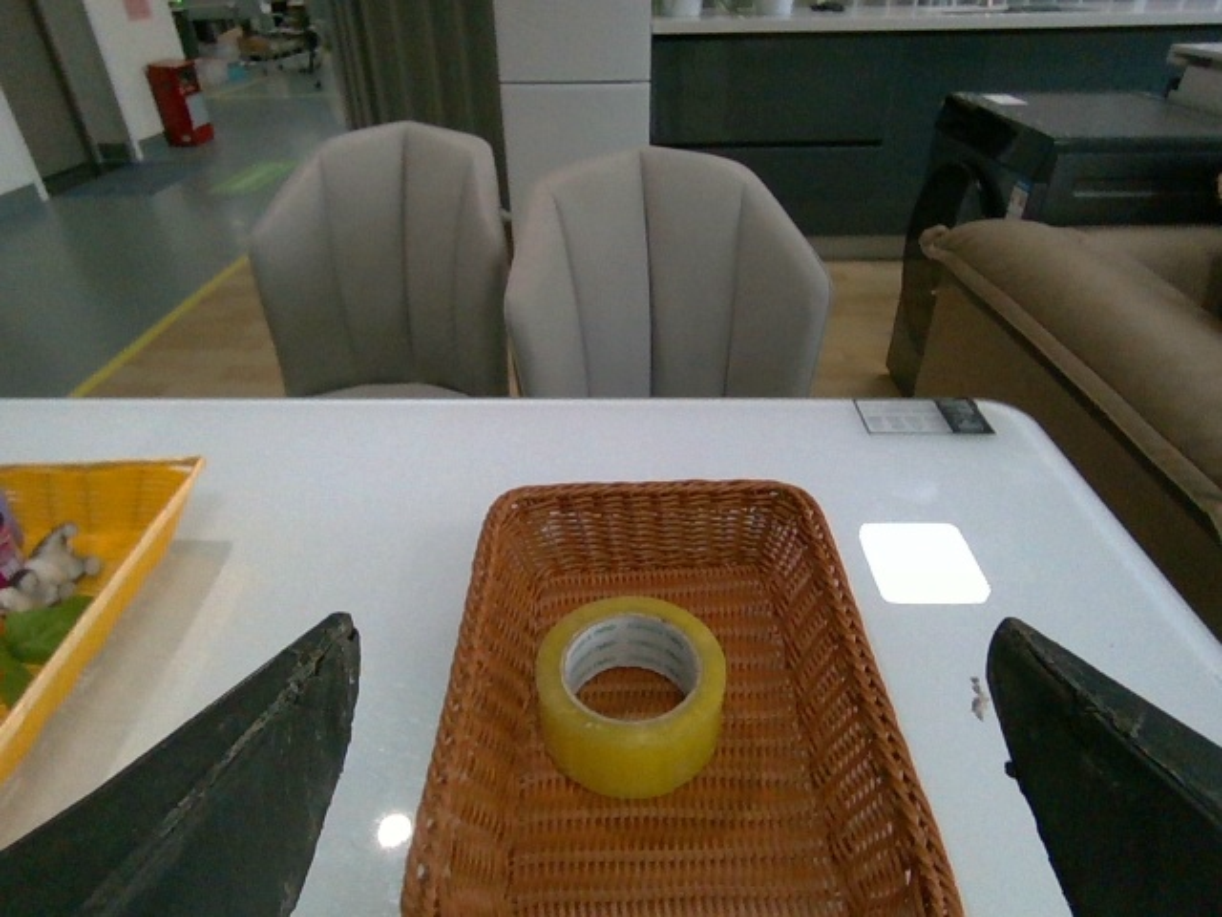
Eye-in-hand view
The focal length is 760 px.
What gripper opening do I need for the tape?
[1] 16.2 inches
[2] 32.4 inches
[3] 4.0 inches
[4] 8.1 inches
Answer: 3
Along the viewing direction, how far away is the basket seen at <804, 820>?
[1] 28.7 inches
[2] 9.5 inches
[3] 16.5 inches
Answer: 3
